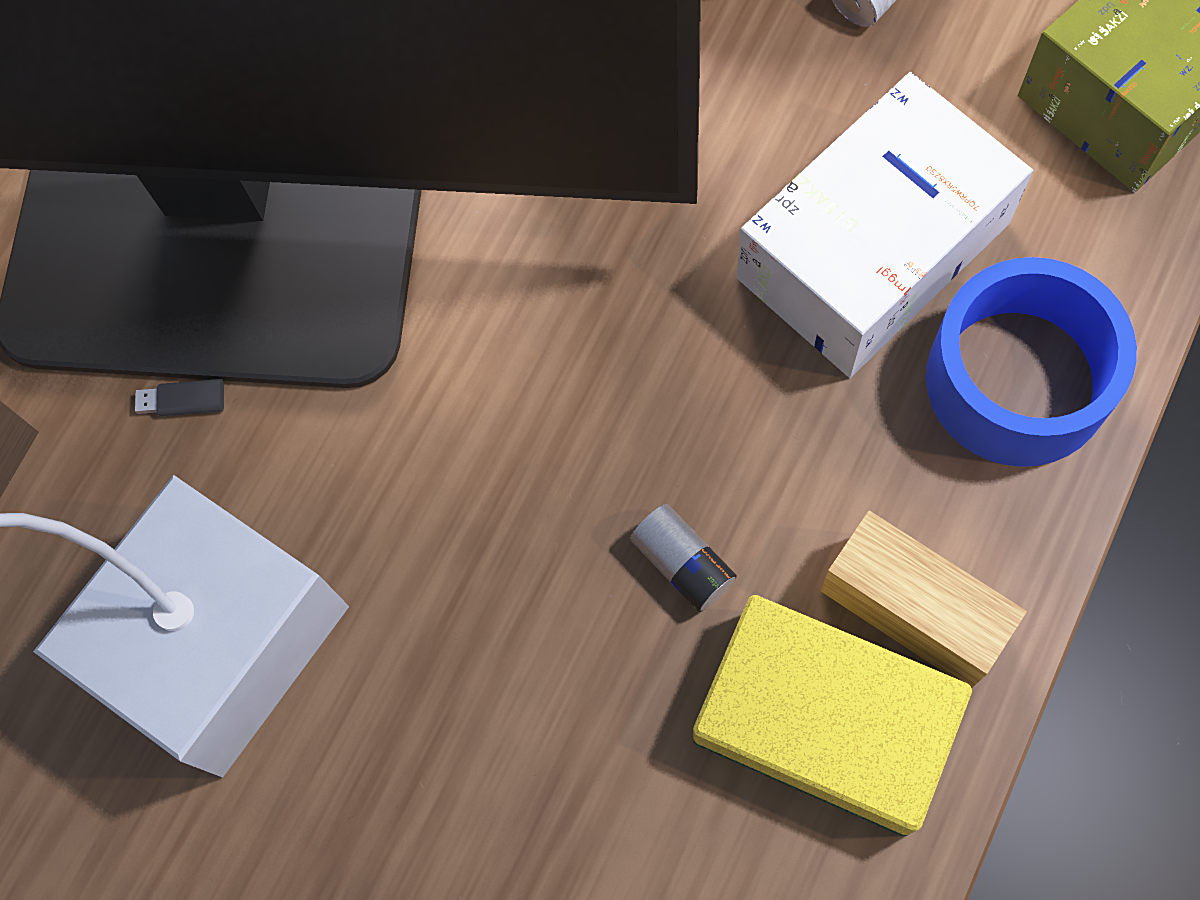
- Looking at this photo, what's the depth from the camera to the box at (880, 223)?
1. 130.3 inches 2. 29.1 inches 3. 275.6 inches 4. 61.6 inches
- 2
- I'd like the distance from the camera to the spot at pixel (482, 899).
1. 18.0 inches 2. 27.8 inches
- 2
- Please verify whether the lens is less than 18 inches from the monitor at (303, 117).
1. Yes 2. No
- 2
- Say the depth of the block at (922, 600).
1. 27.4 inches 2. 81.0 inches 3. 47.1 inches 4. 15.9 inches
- 1
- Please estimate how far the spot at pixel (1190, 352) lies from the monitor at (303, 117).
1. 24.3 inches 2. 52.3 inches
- 2
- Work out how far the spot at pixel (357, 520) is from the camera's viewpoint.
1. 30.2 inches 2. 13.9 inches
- 1
